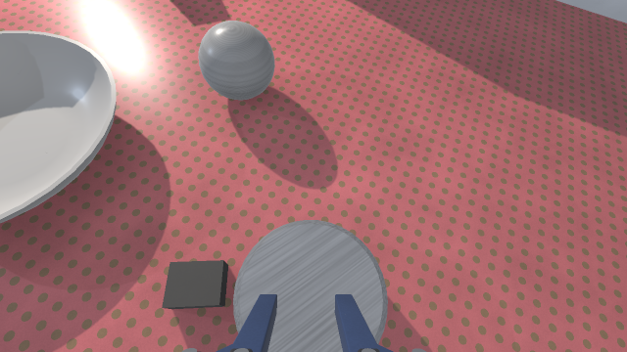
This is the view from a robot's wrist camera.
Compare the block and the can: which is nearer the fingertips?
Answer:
The answer is the can.
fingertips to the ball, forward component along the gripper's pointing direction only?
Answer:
Approx. 0.070 m.
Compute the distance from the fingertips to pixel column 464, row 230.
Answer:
Close to 0.145 m.
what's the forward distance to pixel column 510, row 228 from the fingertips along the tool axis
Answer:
Approx. 0.081 m.
